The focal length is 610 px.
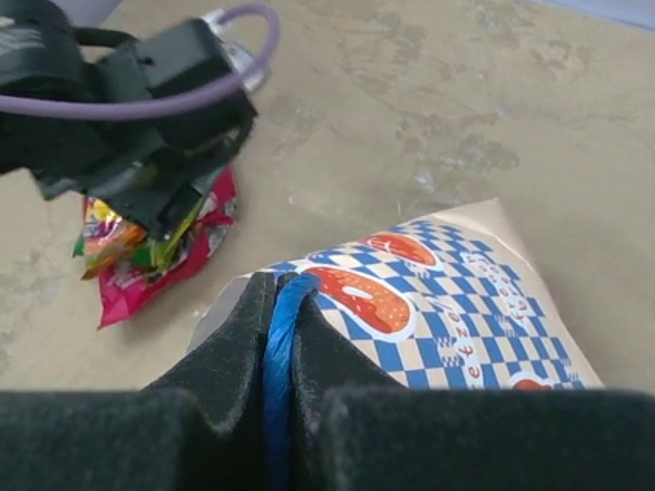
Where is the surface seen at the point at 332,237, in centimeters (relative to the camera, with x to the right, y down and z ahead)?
(0.4, -0.9, 60.9)

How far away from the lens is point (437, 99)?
64.0 centimetres

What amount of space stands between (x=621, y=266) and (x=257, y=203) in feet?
1.147

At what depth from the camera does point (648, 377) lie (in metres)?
0.496

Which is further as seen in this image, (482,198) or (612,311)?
(482,198)

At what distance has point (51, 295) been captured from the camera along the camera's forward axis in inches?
26.26

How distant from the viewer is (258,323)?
0.352ft

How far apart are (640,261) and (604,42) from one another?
0.769 ft

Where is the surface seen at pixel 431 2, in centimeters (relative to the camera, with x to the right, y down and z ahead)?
(11.9, -27.9, 69.1)

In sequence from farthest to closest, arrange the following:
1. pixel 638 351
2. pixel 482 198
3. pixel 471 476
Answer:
pixel 482 198 → pixel 638 351 → pixel 471 476

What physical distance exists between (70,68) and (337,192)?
374 mm

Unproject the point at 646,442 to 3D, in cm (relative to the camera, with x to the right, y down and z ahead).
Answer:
(1.7, 1.0, 3.4)

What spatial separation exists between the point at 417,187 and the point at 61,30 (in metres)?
0.388

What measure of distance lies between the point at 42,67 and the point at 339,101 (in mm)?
436

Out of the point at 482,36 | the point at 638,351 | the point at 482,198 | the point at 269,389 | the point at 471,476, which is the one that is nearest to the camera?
the point at 471,476

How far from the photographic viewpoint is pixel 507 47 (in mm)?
644

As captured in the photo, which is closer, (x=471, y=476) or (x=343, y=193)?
(x=471, y=476)

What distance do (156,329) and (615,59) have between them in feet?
1.745

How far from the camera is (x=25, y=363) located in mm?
641

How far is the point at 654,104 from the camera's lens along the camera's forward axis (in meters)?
0.580

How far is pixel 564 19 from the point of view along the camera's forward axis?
639 millimetres

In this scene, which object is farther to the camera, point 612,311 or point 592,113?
point 592,113

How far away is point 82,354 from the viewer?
628mm
